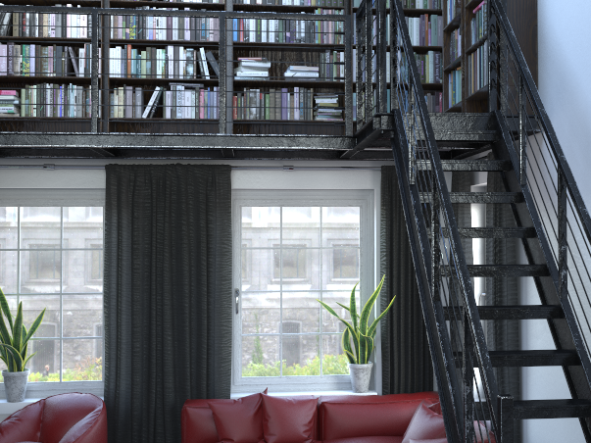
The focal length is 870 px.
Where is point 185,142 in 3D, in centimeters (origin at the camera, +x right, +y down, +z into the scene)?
(-73, -53, 585)

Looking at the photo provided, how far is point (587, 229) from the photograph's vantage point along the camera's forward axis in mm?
3388

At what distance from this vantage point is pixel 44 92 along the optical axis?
647cm

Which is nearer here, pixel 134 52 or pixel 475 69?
pixel 475 69

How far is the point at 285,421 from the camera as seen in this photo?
616 cm

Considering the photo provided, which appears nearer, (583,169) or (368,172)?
(583,169)

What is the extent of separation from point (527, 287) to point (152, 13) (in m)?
3.03

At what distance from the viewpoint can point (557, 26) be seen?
456cm

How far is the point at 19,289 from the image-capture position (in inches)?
269

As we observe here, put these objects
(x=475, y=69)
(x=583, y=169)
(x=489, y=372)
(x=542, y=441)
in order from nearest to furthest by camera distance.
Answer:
(x=489, y=372), (x=583, y=169), (x=542, y=441), (x=475, y=69)

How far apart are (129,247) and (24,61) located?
155cm

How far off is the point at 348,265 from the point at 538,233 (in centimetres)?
307

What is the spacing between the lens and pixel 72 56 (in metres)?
6.48

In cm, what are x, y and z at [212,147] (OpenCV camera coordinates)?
(-55, -49, 583)

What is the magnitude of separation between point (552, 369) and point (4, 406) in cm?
410

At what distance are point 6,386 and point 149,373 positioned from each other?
1051 millimetres

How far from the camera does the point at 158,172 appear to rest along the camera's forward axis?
6664 millimetres

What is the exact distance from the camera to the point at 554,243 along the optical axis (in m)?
4.63

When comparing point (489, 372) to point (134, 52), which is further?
point (134, 52)

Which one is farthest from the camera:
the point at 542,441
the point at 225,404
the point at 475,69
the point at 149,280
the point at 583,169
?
the point at 149,280

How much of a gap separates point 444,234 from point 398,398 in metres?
2.73

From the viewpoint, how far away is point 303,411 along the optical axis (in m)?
6.25

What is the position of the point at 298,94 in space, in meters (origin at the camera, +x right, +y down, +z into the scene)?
(0.02, -0.96, 6.55)
